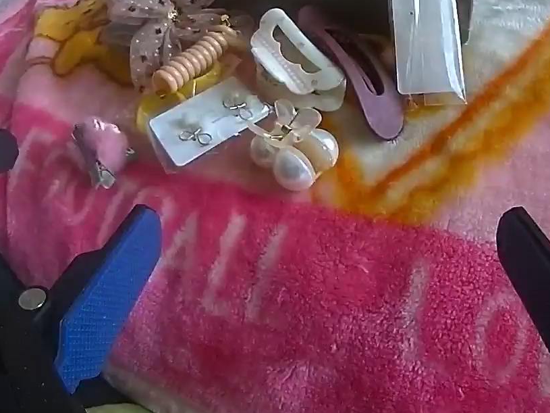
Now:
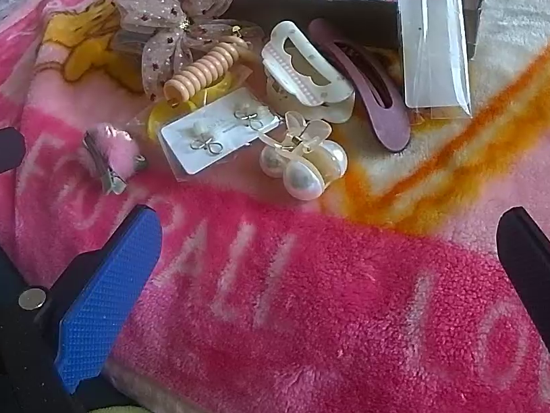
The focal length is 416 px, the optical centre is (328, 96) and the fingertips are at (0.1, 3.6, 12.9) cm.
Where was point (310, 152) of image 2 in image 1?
[300, 141]
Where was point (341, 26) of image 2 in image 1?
[331, 13]
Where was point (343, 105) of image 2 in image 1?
[334, 92]
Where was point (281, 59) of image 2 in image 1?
[270, 47]
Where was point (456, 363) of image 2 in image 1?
[453, 357]
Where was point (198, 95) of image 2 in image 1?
[186, 86]
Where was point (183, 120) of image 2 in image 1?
[172, 111]
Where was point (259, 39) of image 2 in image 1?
[248, 27]
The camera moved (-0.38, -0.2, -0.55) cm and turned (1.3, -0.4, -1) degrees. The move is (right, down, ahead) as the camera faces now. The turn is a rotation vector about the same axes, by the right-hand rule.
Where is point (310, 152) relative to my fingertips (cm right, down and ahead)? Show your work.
Same point in image 1: (300, 141)
Lens distortion: small
Corrected for the turn = (300, 141) rotated by (-1.3, 0.4, 1) degrees = (302, 150)
Parallax in x = 302 - 310 = -8 px, too small to triangulate
Depth ~ 21.7 cm
Right of the camera = (x - centre x) * depth / focal length = (310 - 328) * 21.7 / 416 = -0.9 cm
Down from the camera = (y - centre y) * depth / focal length = (152 - 96) * 21.7 / 416 = 2.9 cm
Offset = (right, down, depth) - fingertips = (-0.9, 2.9, 21.7) - (0.1, 3.6, 12.9) = (-1.0, -0.7, 8.8) cm
Between the fingers? no
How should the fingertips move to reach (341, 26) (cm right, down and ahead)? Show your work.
Same point in image 1: (331, 13)
Lens distortion: small
Corrected for the turn = (331, 13) rotated by (-1.3, 0.4, 1) degrees = (335, 23)
Parallax in x = 335 - 341 = -6 px, too small to triangulate
Depth ~ 29.3 cm
Right of the camera = (x - centre x) * depth / focal length = (341 - 328) * 29.3 / 416 = 0.9 cm
Down from the camera = (y - centre y) * depth / focal length = (26 - 96) * 29.3 / 416 = -4.9 cm
Offset = (right, down, depth) - fingertips = (0.9, -4.9, 29.3) - (0.1, 3.6, 12.9) = (0.8, -8.5, 16.4) cm
Between the fingers? no
